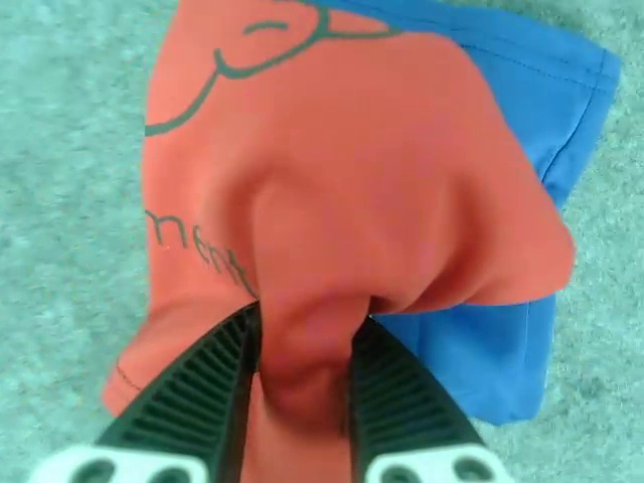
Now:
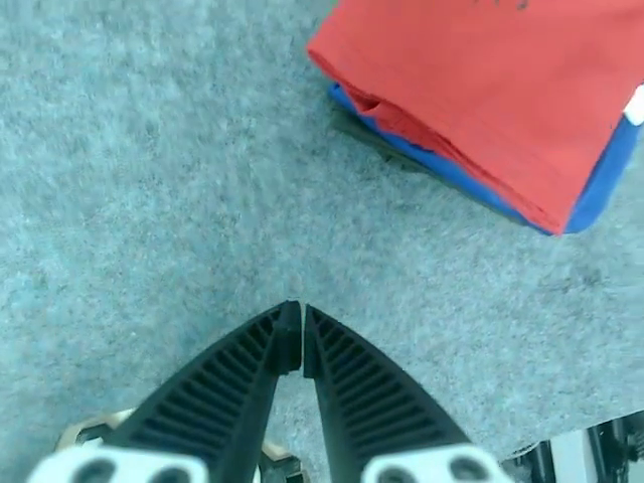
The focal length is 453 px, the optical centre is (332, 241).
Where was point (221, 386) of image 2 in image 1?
on the gripper
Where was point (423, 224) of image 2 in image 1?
hidden
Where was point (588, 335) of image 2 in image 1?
[612, 446]
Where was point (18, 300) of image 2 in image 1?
out of view
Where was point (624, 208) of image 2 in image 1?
[600, 303]
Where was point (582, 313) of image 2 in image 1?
[596, 428]
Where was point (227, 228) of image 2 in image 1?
out of view
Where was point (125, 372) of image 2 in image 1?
out of view
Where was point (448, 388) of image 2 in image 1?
out of view
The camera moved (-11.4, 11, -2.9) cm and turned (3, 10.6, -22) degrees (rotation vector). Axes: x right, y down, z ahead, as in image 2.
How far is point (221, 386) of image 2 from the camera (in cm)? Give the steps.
In image 1: it moves with the camera, so can't triangulate
Depth: about 9.6 cm
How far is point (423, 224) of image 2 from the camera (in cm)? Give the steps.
In image 1: hidden, so can't triangulate
Depth: about 26.9 cm
